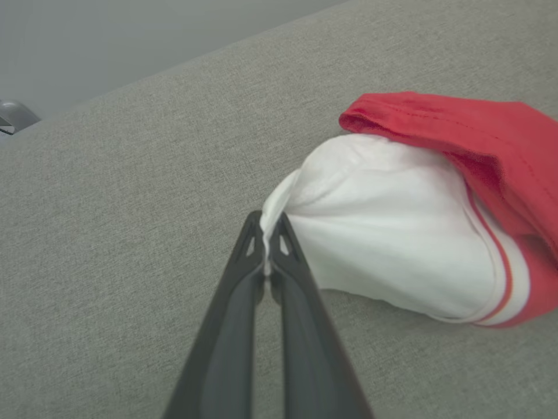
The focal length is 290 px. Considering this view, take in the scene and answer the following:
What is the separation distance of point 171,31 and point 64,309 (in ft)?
1.392

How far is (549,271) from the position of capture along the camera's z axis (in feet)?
0.418

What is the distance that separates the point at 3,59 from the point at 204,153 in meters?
0.425

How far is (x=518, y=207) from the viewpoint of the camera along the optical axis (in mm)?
127

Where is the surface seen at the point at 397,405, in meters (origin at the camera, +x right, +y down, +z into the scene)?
(0.060, 0.099, 0.148)

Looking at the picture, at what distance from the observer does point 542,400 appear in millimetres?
147

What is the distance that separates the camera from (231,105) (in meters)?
0.229

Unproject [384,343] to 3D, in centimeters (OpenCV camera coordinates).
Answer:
(5.7, 7.2, 15.8)

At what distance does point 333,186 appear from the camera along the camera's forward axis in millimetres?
123

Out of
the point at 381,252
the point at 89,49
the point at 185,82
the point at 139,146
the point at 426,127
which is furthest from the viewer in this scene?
the point at 89,49

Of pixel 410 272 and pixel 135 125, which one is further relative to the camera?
pixel 135 125

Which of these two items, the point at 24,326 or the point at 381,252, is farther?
the point at 24,326

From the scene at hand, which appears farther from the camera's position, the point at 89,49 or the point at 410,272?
the point at 89,49

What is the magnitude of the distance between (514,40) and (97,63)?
0.531 meters

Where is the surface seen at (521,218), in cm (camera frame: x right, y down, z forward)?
(10.7, 0.4, 13.0)

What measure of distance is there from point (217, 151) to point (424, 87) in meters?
0.166

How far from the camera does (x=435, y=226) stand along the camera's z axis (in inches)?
5.01

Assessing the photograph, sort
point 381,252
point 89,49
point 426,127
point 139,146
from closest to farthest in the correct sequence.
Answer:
point 381,252
point 426,127
point 139,146
point 89,49

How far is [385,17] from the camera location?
266 millimetres

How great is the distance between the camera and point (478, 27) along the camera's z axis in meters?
0.249

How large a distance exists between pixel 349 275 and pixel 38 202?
9.29 inches

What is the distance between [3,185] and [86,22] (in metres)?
0.290

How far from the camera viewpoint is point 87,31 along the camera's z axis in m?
0.376
